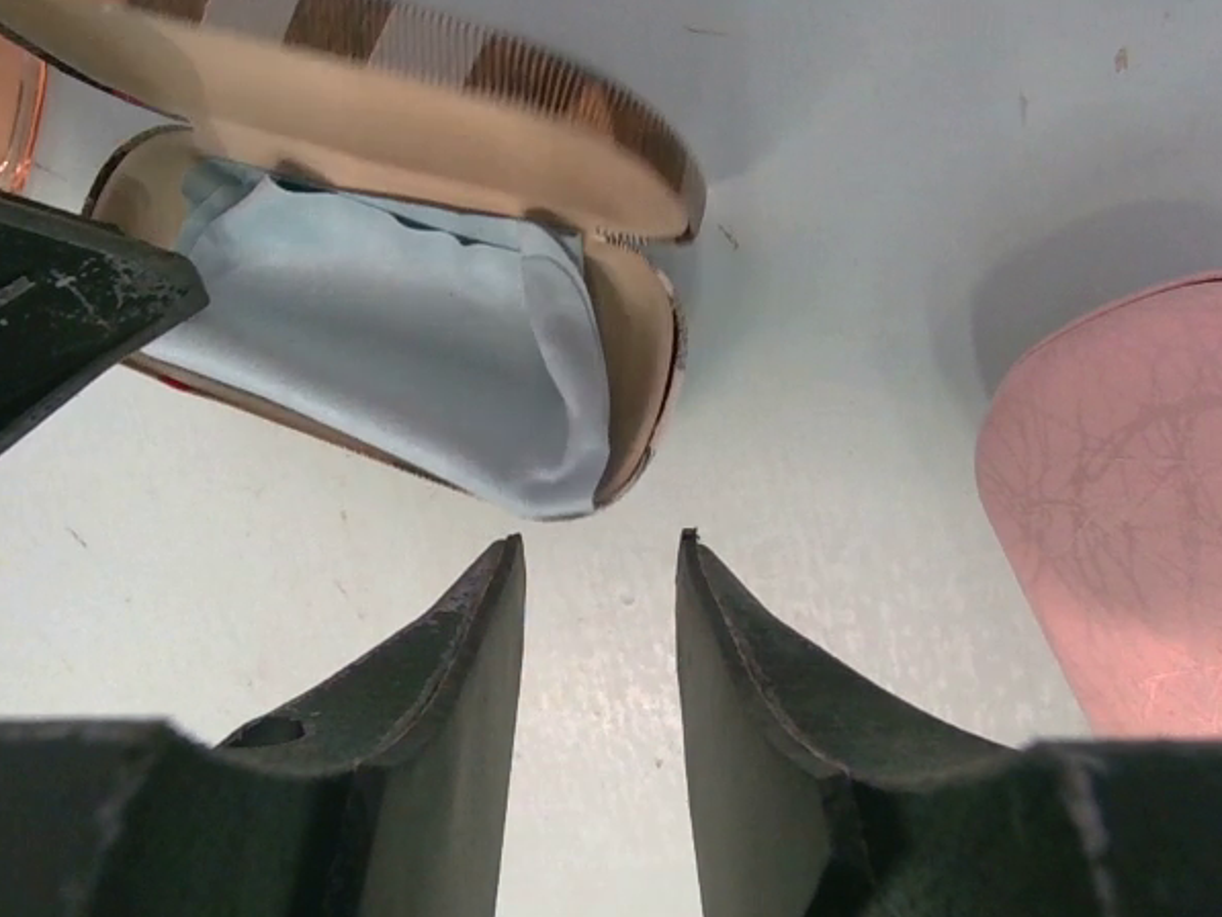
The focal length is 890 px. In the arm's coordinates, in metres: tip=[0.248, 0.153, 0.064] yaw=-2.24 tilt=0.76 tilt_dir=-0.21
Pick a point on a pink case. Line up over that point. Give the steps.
Pink case: at (1206, 504)
Going straight down, the gripper lands at: (696, 485)
Offset right in the image: about 0.091 m
Offset up in the image: about 0.014 m (measured in the arm's xy plane; from this camera angle, the point appears below the landing spot)
Image right, in the arm's axes = (cos(yaw), sin(yaw)) = (cos(-2.24), sin(-2.24)) = (-0.620, -0.784)
Image up, in the arm's axes = (-sin(yaw), cos(yaw)) = (0.784, -0.620)
Move = offset right * image right + offset up * image up = 0.091 * (-0.620, -0.784) + 0.014 * (0.784, -0.620) = (-0.045, -0.080) m
Target = tip + move = (0.248, 0.153) + (-0.045, -0.080) = (0.203, 0.073) m
Distance to move = sqrt((-0.045)^2 + (-0.080)^2) = 0.092 m
Lined up before the move (within 0.02 m)? 0.092 >= 0.02, so no
